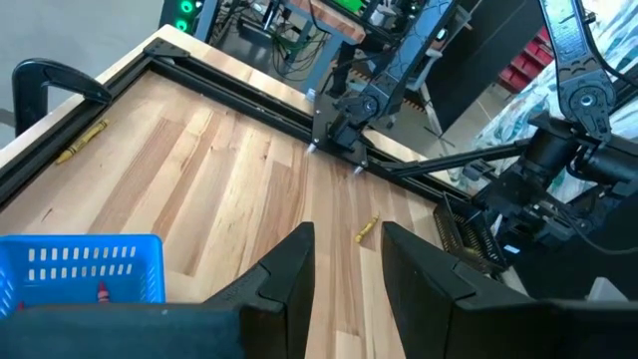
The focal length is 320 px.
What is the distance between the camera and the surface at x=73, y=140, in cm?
Around 37.8 centimetres
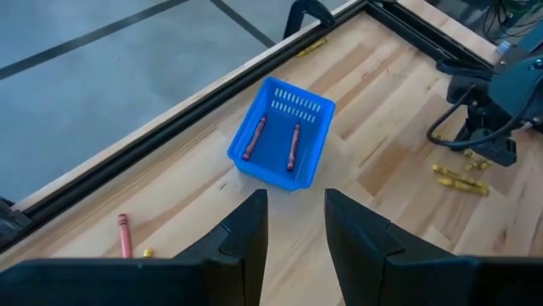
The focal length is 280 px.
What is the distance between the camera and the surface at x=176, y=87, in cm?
Around 152.3 centimetres
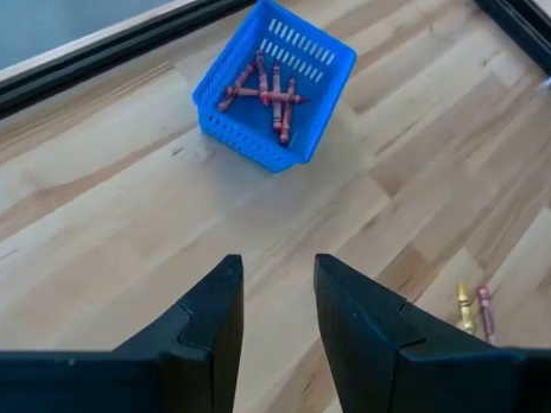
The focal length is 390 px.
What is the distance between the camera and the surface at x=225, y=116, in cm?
Around 32.6 centimetres
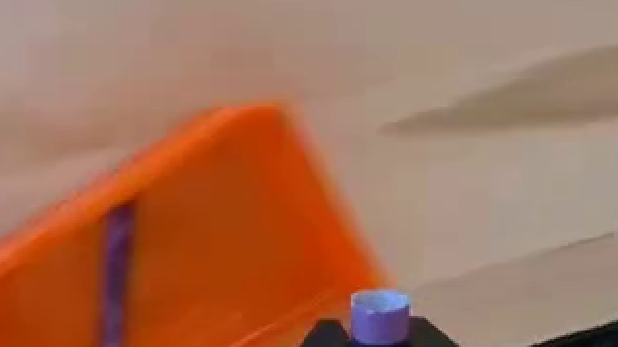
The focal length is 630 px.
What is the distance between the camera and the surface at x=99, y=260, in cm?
Around 22.3 centimetres
